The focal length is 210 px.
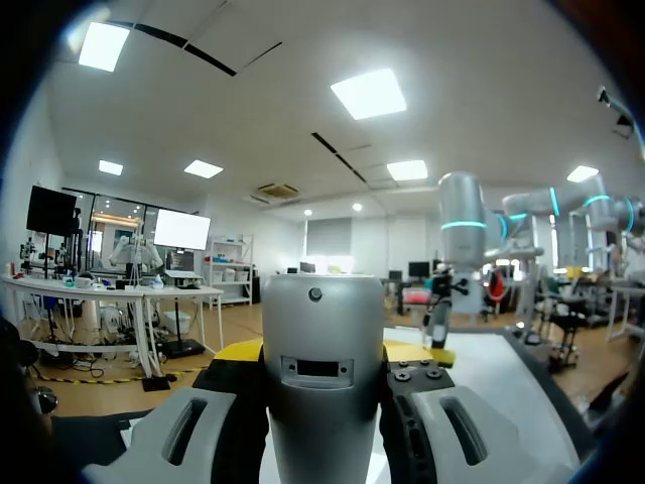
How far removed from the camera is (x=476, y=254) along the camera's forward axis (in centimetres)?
33.5

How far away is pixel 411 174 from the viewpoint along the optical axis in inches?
131.48

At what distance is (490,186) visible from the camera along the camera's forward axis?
3.196 meters

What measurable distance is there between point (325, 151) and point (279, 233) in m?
3.667

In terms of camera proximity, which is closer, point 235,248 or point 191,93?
point 191,93

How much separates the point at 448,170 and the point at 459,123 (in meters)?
1.289

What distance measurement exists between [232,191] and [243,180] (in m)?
0.715

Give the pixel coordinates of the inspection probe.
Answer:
(323, 398)

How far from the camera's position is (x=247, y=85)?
150.9cm

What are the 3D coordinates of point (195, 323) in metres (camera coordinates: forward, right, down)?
(2.783, -2.106, 1.176)

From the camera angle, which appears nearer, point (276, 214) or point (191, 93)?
point (191, 93)

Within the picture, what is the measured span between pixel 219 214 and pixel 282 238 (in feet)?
6.920

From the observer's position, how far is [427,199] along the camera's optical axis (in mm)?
4207

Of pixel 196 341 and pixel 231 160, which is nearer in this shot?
pixel 196 341

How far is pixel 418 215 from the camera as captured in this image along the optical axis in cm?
504.5

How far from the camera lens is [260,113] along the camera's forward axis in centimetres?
197.4

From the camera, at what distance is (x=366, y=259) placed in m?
5.544

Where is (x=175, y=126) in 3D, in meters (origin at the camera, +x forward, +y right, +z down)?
(1.893, -1.956, -1.585)
